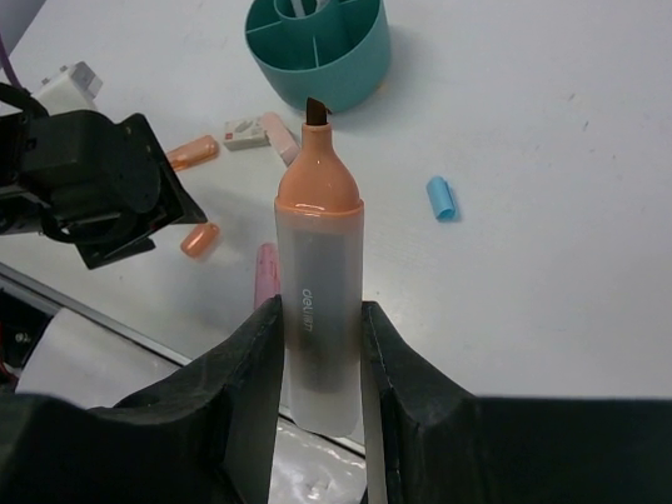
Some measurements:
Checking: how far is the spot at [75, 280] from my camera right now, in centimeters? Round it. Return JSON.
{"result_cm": 59}
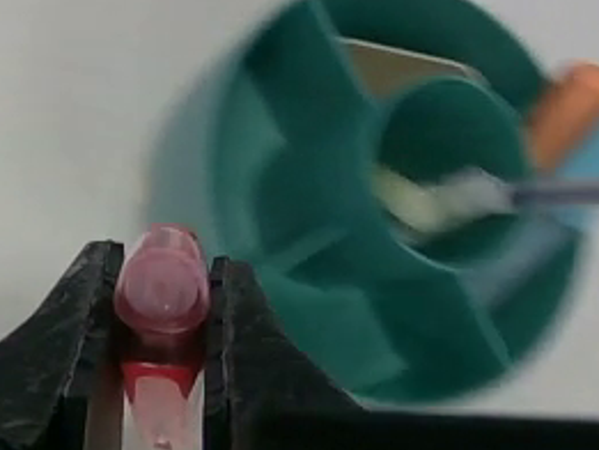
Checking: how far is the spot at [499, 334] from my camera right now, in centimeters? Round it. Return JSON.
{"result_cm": 34}
